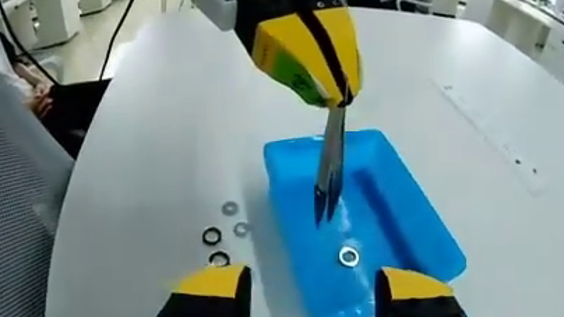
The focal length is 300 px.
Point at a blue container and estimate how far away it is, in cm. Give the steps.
Position in the image: (384, 218)
Edge pixels: (285, 241), (423, 195)
Apparent size = √((423 - 285)² + (241 - 195)²) = 145 px
Physical size ≈ 12.7 cm
Distance from the camera = focal length × physical size / apparent size = 300 × 12.7 / 145 = 26.3 cm
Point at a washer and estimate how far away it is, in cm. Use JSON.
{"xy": [349, 257], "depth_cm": 24.1}
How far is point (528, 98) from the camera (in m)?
0.55
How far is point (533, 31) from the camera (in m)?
2.45
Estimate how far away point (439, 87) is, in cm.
50.8
